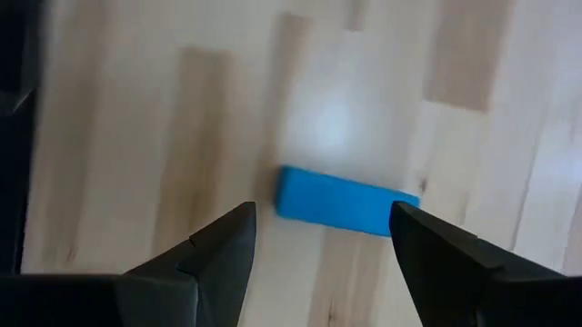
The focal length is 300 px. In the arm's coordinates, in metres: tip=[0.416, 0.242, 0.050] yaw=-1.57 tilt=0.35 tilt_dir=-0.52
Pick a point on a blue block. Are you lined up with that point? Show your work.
Blue block: pixel (346, 202)
Where the gripper would land: (301, 197)
Offset right in the picture ≈ 0.024 m
Offset up in the picture ≈ -0.003 m
Picture right, in the arm's axes = (cos(yaw), sin(yaw)) = (cos(-1.57), sin(-1.57)) = (0.001, -1.000)
Picture up, in the arm's axes = (-sin(yaw), cos(yaw)) = (1.000, 0.001)
Move = offset right × picture right + offset up × picture up = 0.024 × (0.001, -1.000) + (-0.003) × (1.000, 0.001) = (-0.003, -0.024) m
Goal = tip + move = (0.416, 0.242) + (-0.003, -0.024) = (0.413, 0.218) m
Distance to move = √((-0.003)² + (-0.024)²) = 0.024 m
Lined up (within 0.02 m)? 0.024 ≥ 0.02, so no
